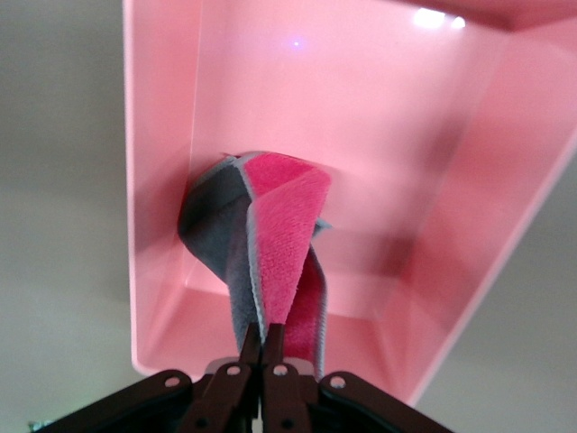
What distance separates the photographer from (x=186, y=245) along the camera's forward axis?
33.0cm

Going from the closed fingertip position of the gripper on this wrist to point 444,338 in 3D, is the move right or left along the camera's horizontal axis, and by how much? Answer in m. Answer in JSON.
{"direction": "right", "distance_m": 0.127}

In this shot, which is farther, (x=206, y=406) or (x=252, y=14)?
(x=252, y=14)

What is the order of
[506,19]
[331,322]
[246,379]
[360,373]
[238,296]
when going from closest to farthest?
[246,379]
[238,296]
[506,19]
[360,373]
[331,322]

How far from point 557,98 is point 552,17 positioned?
55 mm

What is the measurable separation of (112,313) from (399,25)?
0.402 m

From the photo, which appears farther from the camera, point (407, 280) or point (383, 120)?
point (407, 280)

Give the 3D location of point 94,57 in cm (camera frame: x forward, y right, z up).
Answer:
(26.7, -15.2, 12.4)

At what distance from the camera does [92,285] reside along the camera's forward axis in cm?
37.5

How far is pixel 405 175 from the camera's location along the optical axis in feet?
1.013

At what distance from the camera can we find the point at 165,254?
30.0cm

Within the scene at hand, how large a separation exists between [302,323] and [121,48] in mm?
244

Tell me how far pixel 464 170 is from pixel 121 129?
286 millimetres

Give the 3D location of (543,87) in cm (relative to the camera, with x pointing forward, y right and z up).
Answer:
(21.1, 15.4, 7.9)

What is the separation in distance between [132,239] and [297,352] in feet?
0.444

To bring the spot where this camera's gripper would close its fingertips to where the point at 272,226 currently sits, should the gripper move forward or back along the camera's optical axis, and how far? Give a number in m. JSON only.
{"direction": "forward", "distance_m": 0.019}

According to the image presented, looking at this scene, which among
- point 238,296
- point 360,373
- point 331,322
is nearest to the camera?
point 238,296

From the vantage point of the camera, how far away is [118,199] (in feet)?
1.067

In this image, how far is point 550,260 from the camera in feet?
1.138

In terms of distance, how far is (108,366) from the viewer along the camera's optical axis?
0.439m

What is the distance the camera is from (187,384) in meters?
0.110

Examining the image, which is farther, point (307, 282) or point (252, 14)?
point (252, 14)

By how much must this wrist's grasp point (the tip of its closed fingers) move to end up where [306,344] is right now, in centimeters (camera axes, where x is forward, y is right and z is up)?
(0.0, 1.8, 0.0)

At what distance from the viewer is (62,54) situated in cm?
26.7

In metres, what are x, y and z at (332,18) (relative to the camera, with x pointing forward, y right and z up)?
(0.252, 0.030, 0.145)

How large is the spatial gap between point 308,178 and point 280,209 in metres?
0.102

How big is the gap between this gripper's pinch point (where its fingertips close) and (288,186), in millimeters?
94
